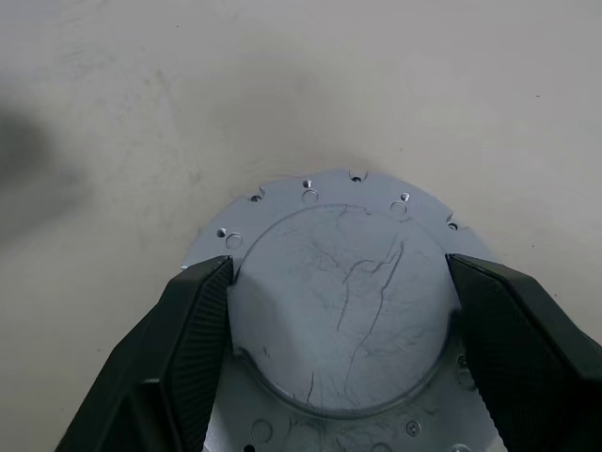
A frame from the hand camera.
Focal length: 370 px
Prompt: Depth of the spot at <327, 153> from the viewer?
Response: 161 mm

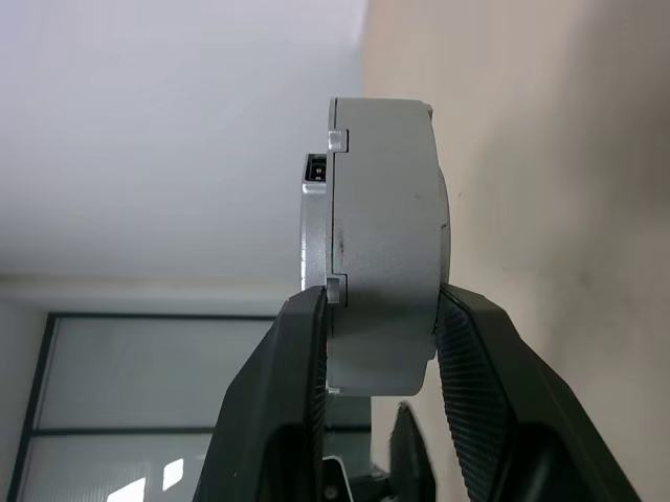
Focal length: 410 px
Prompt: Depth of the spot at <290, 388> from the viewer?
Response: 63 mm

